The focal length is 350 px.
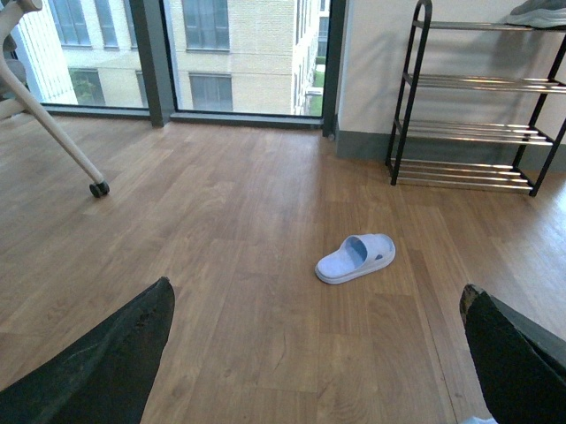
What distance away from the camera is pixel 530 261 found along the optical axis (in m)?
0.89

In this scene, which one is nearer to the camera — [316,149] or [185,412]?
[185,412]

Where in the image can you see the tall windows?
[229, 53]

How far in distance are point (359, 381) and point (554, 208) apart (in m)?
0.93

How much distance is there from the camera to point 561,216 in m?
1.06

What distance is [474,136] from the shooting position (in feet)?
4.12

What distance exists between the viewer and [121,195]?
1.18m

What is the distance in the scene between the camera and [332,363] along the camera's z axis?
64.7 centimetres

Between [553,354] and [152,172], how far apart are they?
1.40m

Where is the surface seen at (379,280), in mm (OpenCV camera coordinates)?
(230, 150, 834)

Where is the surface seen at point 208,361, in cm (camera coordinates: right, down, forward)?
(-13.7, 26.8, 65.1)

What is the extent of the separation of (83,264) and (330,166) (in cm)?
90.9

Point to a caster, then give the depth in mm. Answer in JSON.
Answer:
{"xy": [96, 187], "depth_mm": 1135}

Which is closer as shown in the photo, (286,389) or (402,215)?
(286,389)

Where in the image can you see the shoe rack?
[469,83]

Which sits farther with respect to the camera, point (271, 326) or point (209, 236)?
point (209, 236)

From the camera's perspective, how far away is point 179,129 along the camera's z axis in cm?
177.2

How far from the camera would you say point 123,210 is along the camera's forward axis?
1097 mm

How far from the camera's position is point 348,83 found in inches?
50.68

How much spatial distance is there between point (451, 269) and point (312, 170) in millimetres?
650
